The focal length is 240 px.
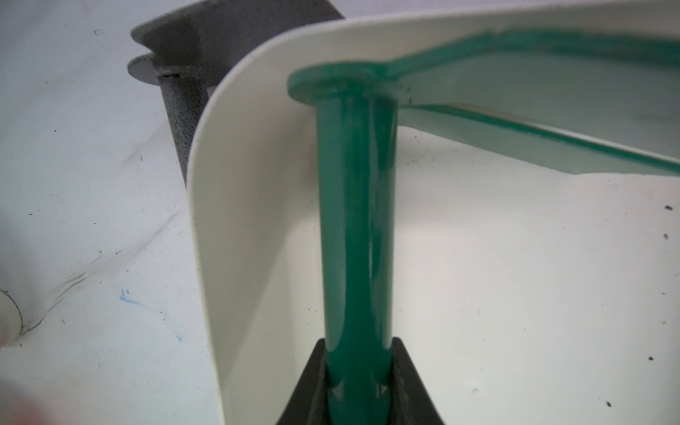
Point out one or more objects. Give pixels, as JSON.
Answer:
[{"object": "small green hoe", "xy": [354, 221]}]

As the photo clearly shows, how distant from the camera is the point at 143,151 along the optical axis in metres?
0.163

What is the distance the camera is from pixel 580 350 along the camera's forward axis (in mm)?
147

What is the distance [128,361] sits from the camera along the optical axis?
0.196m

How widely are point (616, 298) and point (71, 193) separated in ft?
1.208

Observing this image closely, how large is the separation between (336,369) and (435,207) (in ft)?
0.337

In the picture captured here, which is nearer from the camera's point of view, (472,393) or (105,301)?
(472,393)

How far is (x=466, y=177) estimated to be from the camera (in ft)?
0.451

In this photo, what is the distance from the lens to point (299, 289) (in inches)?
6.30

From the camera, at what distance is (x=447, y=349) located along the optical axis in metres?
0.157

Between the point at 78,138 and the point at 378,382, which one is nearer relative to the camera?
the point at 378,382

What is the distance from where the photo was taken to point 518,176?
0.134m

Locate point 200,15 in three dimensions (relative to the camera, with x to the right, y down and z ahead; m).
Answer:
(-0.048, -0.060, 0.077)

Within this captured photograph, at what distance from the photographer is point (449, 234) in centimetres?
14.4

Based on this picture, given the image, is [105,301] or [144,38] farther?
[105,301]

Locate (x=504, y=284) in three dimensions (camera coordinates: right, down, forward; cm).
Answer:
(9.4, 4.1, 14.5)

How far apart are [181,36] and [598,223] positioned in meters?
0.218

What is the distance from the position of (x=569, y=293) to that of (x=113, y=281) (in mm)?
316
